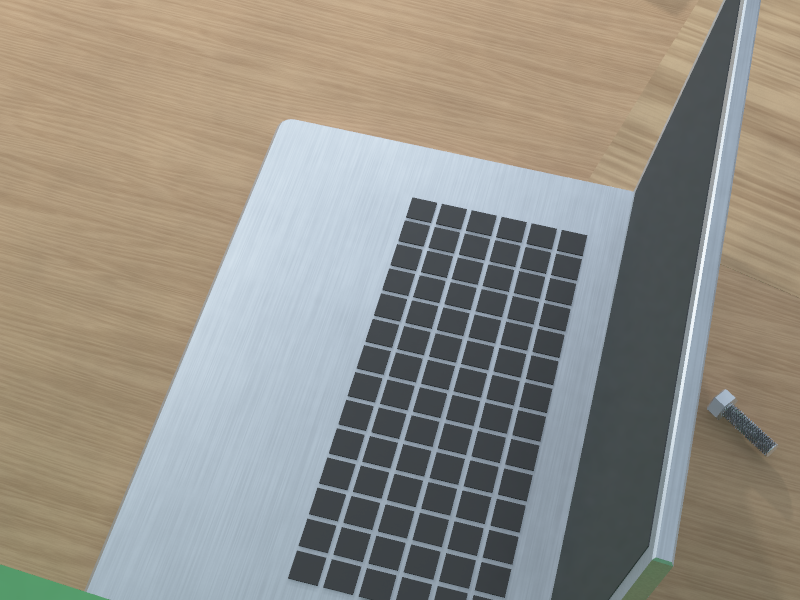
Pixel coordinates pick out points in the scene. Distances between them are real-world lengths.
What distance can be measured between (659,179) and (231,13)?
0.357 metres

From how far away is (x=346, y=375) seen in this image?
2.582 feet

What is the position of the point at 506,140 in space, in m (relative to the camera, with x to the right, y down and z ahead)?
(0.070, -0.105, 0.908)

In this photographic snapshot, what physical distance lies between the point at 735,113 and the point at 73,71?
1.609 feet

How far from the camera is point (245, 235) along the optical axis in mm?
842

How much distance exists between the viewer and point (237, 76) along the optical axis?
935mm

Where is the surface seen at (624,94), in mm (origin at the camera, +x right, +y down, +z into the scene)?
(152, -139, 935)

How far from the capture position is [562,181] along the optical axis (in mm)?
873

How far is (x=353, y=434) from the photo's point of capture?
2.507ft

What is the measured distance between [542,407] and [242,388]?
0.170 metres

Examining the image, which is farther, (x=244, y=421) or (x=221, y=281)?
(x=221, y=281)

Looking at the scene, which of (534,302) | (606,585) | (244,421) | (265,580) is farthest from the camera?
(534,302)

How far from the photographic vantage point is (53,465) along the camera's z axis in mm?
763

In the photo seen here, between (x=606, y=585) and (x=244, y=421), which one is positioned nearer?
(x=606, y=585)

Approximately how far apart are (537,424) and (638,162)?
22.0cm

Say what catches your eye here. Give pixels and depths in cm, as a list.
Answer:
- laptop [442, 372]: 78.9 cm

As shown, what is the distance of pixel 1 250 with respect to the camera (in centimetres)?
84.6

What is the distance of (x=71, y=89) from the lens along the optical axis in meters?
0.924
